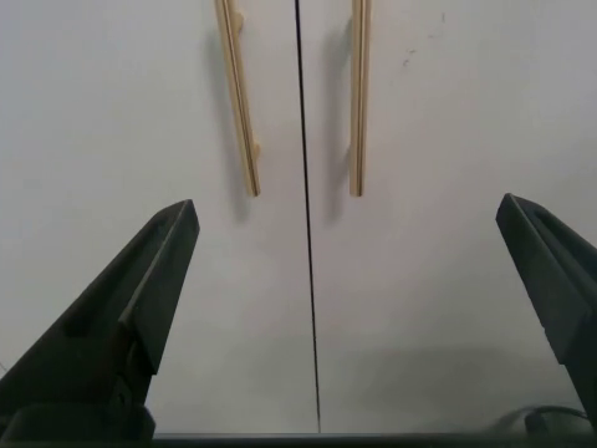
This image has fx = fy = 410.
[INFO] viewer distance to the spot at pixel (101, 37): 26.7 cm.
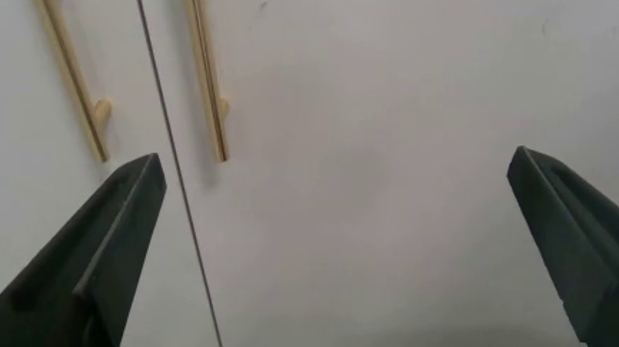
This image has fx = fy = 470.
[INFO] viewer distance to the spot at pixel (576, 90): 30.3 cm.
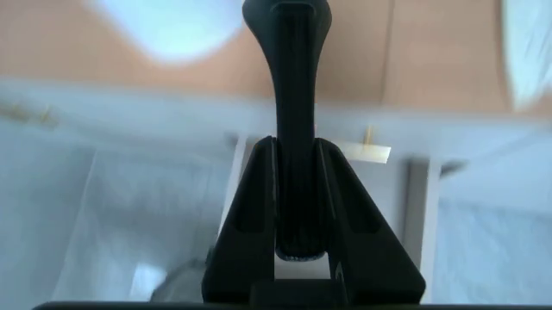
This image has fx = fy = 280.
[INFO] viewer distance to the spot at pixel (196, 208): 113.1 cm.
